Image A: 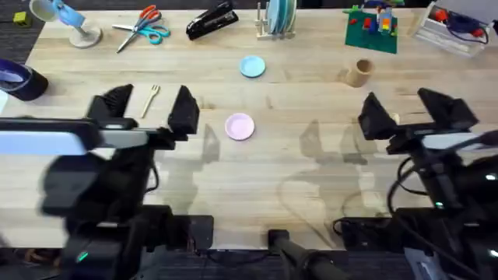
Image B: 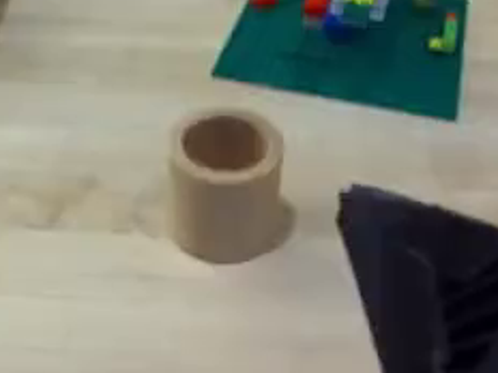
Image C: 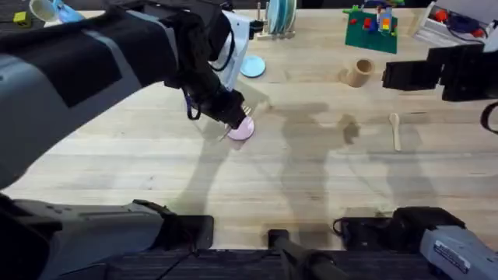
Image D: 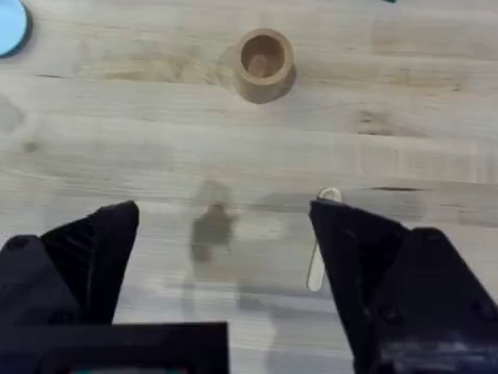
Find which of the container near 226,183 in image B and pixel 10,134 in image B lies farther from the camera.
pixel 10,134 in image B
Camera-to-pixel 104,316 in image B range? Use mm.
approximately 382 millimeters
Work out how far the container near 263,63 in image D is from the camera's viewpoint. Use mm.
approximately 417 millimeters
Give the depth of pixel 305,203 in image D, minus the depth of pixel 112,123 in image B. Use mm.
-74 millimeters
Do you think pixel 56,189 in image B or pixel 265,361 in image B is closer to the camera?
pixel 265,361 in image B
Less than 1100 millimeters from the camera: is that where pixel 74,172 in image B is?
yes
